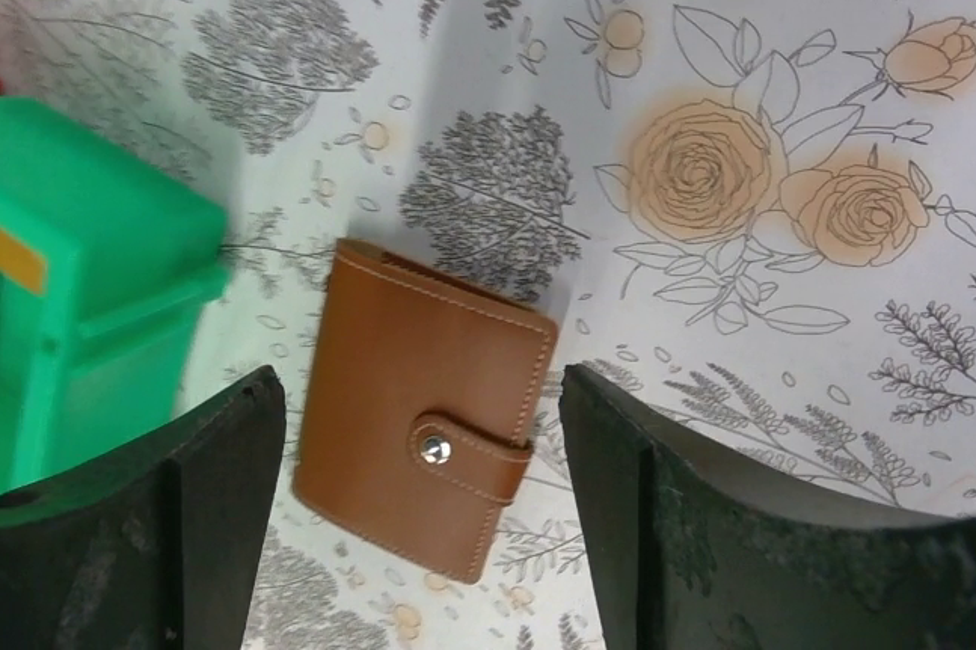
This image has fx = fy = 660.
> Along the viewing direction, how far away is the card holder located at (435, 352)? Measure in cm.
20.4
